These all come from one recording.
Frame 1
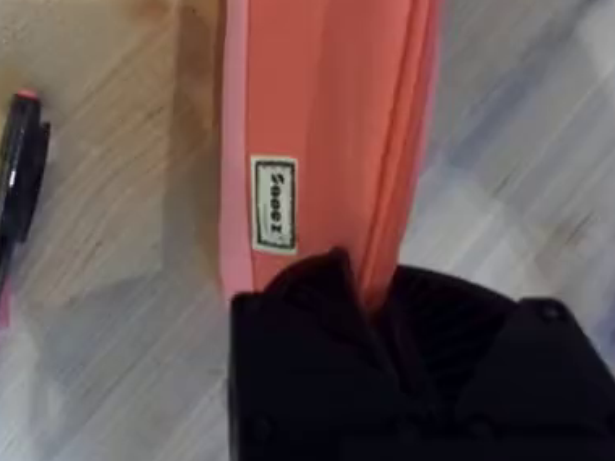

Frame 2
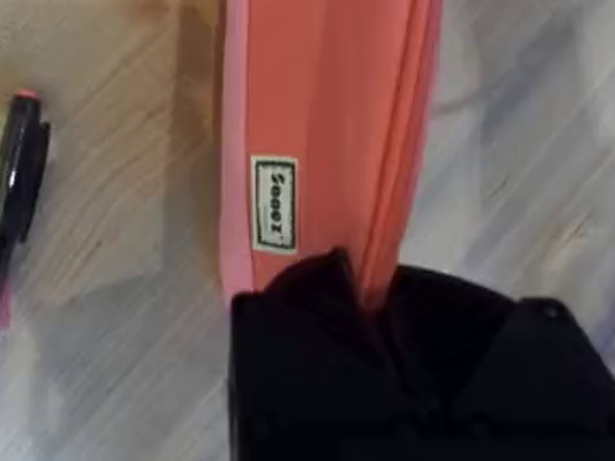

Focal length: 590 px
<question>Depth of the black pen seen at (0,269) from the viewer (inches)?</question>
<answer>Around 8.2 in</answer>
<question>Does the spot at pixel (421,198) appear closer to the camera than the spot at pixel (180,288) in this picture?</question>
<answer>No</answer>
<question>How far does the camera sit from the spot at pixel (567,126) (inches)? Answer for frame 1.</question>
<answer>Around 13.9 in</answer>
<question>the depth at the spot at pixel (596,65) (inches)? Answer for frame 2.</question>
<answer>Around 14.0 in</answer>
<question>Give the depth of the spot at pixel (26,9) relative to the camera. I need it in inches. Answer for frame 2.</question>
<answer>Around 8.2 in</answer>
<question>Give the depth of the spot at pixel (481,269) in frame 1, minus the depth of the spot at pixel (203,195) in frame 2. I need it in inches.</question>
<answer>3.3 in</answer>
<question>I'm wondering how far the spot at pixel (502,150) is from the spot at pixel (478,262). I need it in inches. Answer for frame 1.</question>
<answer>Around 2.4 in</answer>
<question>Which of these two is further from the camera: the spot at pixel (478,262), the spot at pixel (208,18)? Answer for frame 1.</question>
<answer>The spot at pixel (478,262)</answer>
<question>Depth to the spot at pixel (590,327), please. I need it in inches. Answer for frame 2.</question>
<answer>Around 15.3 in</answer>
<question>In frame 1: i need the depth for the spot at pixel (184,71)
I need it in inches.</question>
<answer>Around 9.5 in</answer>
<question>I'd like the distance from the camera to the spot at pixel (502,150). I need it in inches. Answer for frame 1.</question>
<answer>Around 13.1 in</answer>
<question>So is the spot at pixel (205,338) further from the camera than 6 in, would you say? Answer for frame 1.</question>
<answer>Yes</answer>
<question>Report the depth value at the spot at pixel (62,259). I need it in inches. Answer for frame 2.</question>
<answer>Around 8.9 in</answer>
